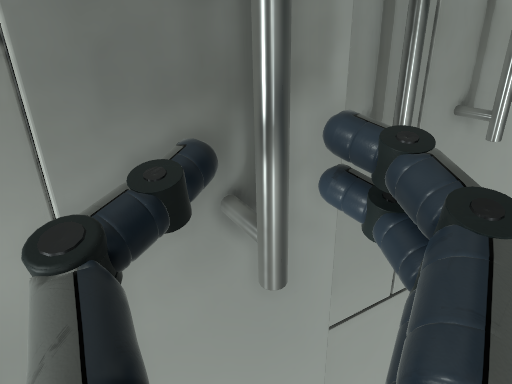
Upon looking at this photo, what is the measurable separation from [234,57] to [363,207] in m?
0.082

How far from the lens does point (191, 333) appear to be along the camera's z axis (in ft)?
0.615

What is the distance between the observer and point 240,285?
193 millimetres

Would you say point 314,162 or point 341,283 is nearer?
point 314,162

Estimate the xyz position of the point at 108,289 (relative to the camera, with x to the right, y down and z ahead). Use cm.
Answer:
(-2.9, 1.9, 7.3)

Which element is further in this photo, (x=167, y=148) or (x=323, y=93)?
(x=323, y=93)

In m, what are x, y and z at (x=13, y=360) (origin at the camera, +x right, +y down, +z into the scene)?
(-0.137, 0.095, 0.207)

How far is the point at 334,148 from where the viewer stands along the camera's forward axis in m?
0.104

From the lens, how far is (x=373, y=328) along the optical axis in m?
0.402

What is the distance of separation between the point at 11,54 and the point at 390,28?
0.794 feet

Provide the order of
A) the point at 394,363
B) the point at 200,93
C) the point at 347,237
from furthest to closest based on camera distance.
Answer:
the point at 347,237
the point at 200,93
the point at 394,363

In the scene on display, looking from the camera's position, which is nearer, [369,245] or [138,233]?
[138,233]

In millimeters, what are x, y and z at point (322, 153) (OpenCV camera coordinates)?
(35, -20, 191)

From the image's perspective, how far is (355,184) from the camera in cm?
11.0

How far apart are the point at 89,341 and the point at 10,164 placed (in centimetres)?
14.7

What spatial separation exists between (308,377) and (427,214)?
8.69 inches

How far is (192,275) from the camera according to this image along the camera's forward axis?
175 mm

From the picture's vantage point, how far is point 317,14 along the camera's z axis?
16.0cm

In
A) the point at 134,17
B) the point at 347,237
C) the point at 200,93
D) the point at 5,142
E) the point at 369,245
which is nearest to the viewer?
the point at 134,17

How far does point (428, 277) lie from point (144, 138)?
112 mm

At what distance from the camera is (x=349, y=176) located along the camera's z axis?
113 mm

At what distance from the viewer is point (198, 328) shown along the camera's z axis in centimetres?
18.9

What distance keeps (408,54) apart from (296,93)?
10.3 cm
